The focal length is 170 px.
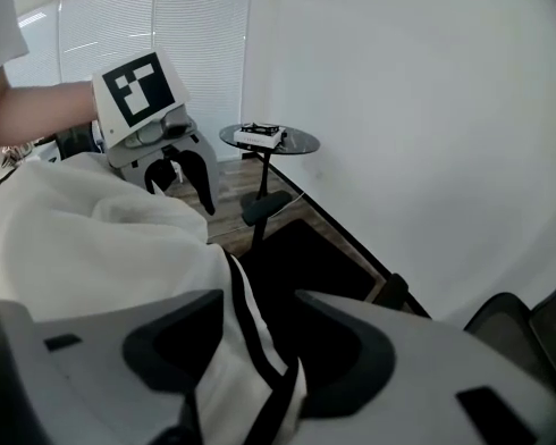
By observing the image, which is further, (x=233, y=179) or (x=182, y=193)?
(x=233, y=179)

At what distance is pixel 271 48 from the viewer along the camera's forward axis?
149.8 cm

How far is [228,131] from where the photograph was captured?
1189 mm

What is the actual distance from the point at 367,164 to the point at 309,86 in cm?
94.2

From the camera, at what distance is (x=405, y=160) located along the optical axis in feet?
3.13

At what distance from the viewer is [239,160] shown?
97.52 inches

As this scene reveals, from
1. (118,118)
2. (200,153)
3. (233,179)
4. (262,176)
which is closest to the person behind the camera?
(118,118)

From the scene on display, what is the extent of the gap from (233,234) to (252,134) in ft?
2.73

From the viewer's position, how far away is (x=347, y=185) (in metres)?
1.41

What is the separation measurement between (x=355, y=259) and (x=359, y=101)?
49.86 inches

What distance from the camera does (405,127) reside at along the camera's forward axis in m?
0.88

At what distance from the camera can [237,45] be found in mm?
1438

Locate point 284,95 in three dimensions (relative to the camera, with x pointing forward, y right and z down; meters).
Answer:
(1.664, 0.107, -1.441)

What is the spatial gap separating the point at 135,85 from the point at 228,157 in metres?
2.58

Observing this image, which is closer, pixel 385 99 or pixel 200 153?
pixel 200 153

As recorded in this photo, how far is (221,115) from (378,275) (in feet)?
8.37

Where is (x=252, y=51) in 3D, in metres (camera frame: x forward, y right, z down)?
(1.541, -0.257, -2.152)

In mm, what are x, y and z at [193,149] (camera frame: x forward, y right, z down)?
(178, -101, -88)

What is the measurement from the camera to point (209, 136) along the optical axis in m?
2.08

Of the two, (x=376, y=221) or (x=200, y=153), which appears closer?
(x=200, y=153)

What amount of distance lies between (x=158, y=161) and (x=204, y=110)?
2.30 m

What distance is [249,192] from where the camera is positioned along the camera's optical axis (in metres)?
1.91

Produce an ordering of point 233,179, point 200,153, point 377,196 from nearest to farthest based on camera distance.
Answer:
point 200,153
point 377,196
point 233,179
